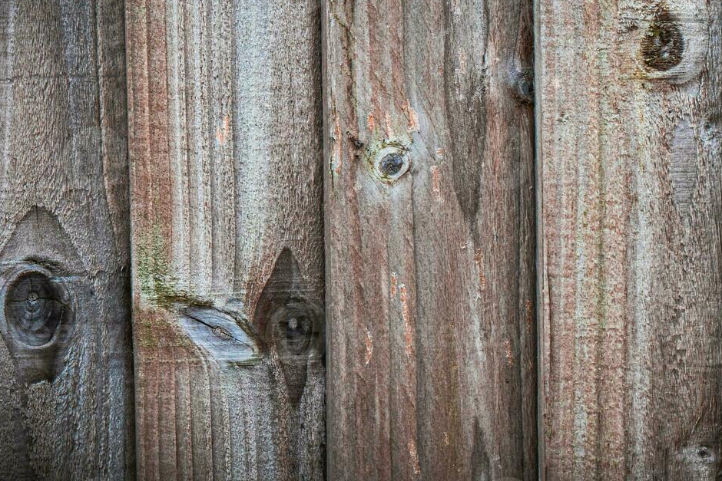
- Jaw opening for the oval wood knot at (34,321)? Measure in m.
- 0.034 meters
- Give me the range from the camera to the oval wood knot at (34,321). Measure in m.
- 0.409 meters
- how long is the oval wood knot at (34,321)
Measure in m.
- 0.058 meters
